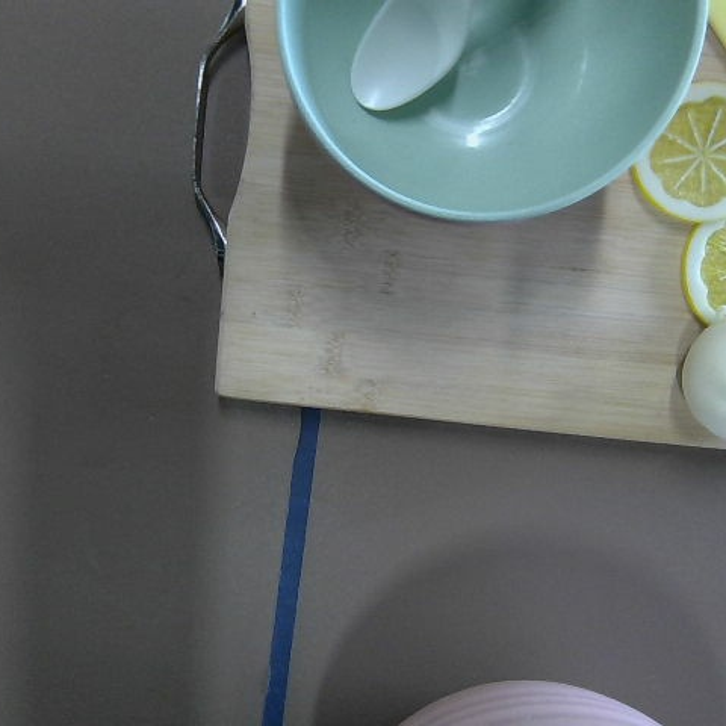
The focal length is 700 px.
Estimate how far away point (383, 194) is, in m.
0.230
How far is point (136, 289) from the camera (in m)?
0.316
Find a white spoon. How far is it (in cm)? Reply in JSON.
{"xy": [412, 44], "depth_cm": 26.2}
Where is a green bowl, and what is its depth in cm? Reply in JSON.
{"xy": [563, 89], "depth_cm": 26.4}
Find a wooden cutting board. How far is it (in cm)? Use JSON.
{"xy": [546, 324], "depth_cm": 30.9}
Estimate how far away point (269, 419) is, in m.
0.323
